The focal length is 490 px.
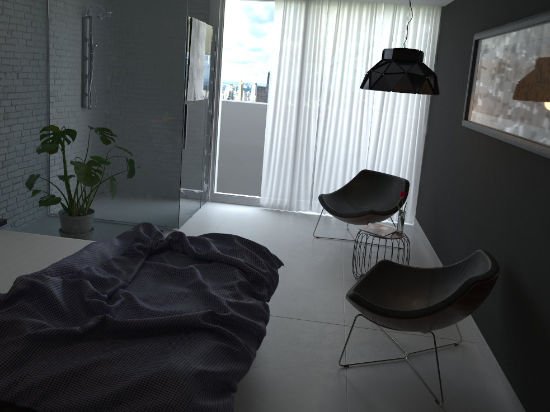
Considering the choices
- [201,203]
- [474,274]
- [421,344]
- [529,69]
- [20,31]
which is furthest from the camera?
[201,203]

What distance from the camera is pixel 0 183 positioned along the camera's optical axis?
4.34 metres

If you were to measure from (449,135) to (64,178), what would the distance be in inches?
135

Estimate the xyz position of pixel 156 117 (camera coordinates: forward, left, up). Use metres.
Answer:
(4.77, 1.16, 0.86)

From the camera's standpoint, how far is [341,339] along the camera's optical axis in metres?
3.24

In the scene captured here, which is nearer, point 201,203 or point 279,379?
point 279,379

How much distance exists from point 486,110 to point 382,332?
67.0 inches

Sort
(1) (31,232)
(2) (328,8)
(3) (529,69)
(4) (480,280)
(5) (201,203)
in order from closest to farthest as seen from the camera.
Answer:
(4) (480,280), (3) (529,69), (1) (31,232), (2) (328,8), (5) (201,203)

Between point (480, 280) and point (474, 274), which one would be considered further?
point (474, 274)

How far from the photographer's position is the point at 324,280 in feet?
13.5

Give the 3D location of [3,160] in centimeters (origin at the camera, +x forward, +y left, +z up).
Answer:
(433, 240, 40)

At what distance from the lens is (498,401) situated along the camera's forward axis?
2.76 meters

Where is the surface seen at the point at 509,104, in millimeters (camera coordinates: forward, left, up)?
(3011, -1445, 624)

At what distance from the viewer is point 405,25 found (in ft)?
17.4

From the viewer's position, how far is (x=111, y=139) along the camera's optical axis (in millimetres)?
4886

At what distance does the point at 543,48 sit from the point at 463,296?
1.37m

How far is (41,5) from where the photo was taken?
14.9 feet

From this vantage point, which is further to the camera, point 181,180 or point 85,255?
point 181,180

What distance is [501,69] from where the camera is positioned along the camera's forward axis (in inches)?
126

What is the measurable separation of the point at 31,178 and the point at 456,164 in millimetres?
3552

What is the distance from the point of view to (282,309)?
3.57 m

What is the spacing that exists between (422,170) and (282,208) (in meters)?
1.69

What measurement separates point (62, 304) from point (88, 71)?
3198 millimetres
